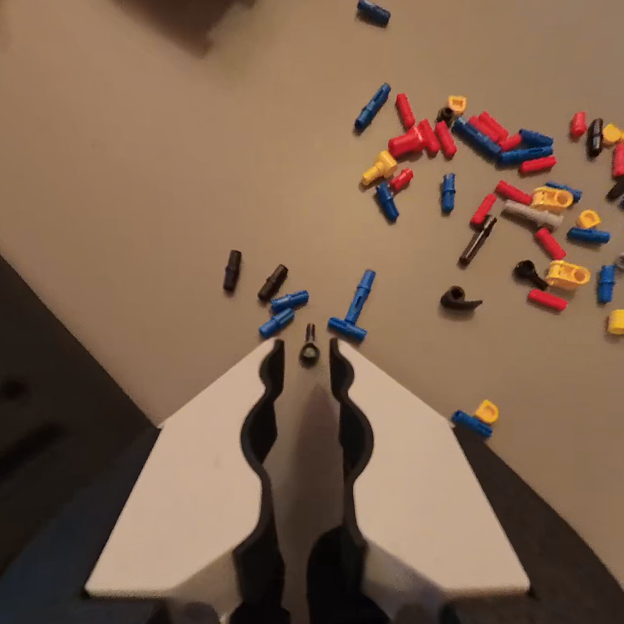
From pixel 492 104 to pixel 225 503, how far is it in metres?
0.215

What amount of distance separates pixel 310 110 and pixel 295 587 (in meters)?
0.200

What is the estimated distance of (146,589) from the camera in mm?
56

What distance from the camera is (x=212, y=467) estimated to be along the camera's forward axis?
80 millimetres

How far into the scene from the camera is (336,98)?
212 millimetres

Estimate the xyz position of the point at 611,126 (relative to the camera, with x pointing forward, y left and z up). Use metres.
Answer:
(0.212, -0.135, 0.080)

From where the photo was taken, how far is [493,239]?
0.193m

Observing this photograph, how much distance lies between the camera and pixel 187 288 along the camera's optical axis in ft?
0.582

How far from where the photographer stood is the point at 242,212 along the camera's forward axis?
190 millimetres

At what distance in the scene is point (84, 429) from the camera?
0.140 metres

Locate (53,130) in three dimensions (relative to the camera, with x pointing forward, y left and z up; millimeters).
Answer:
(197, 110, 73)

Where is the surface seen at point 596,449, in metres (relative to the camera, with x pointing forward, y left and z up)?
(0.164, -0.114, -0.057)

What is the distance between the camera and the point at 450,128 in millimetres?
211

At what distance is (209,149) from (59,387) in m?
0.117

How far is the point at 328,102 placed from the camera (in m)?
0.211
